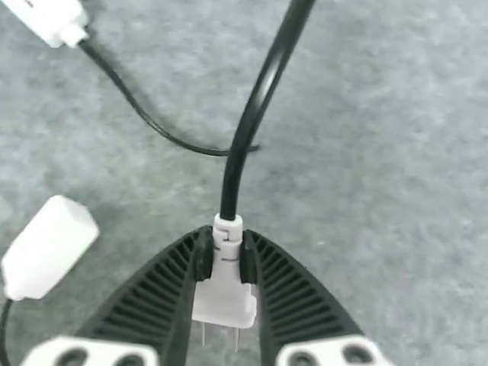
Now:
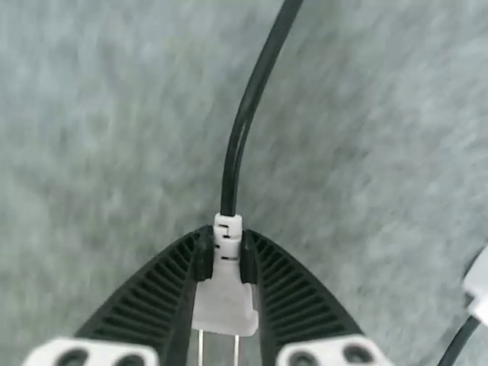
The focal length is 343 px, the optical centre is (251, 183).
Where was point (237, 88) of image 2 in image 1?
hidden
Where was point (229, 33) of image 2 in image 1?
[285, 247]
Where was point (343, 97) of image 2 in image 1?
[339, 298]
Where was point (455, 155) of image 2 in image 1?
[398, 349]
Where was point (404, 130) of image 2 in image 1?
[370, 326]
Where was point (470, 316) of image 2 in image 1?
out of view
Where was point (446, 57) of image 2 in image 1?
[405, 288]
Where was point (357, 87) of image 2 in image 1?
[349, 294]
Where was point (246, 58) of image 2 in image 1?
hidden
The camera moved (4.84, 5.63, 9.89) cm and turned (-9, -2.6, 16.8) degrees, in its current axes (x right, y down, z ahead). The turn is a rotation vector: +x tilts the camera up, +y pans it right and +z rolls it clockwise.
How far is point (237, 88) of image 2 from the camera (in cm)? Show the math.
Match in image 1: hidden, so can't triangulate
Depth ≈ 13.8 cm
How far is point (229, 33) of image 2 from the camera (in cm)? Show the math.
Match in image 1: (285, 247)
Lens distortion: small
With the camera's turn undone = (285, 247) rotated by (9, 2.6, -16.8) degrees = (309, 179)
Parallax in y = 179 - 33 = 146 px
Pixels from centre = 179 - 183 = -4 px
Depth = (focal length · move down - pixels from centre · move ahead) / parallax = (343 · 5.63 - (-4) · 9.89) / 146 = (1931.09 - (-39.56)) / 146 = 1970.65 / 146 = 13.5 cm
